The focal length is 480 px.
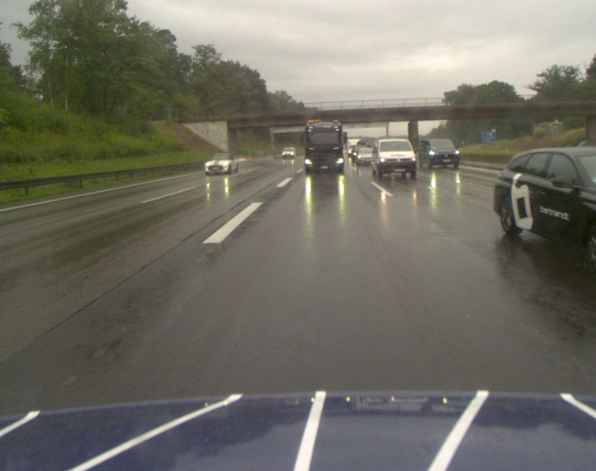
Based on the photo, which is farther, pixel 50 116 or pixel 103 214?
pixel 50 116

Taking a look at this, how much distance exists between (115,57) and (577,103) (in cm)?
5268

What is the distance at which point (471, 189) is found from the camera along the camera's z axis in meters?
16.6

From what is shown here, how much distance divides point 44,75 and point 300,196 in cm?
2897

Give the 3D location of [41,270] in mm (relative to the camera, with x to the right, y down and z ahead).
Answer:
(-3730, 448, 7444)

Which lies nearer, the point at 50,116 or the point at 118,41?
the point at 50,116

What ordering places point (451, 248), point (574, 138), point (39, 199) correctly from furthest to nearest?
1. point (574, 138)
2. point (39, 199)
3. point (451, 248)

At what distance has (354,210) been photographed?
12527 millimetres

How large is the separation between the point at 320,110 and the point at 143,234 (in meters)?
51.3

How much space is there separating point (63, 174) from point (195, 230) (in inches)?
650

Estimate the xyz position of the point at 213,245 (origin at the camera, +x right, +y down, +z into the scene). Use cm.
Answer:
(-143, 13, 862)

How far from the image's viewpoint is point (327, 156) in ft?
96.9

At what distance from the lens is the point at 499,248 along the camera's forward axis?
7.63m

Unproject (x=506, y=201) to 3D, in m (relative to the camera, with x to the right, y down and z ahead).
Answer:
(3.44, -0.57, 7.66)

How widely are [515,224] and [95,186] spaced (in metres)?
20.7

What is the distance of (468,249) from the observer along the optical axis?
754 cm

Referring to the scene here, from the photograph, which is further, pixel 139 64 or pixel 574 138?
pixel 574 138

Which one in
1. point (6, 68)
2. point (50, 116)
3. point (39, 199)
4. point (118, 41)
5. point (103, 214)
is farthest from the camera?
point (118, 41)

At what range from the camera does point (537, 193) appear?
6.20m

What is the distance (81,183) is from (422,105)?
1785 inches

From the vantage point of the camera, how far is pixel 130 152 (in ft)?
114

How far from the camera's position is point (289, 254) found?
7.71m

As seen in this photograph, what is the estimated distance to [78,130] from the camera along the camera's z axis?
107 feet
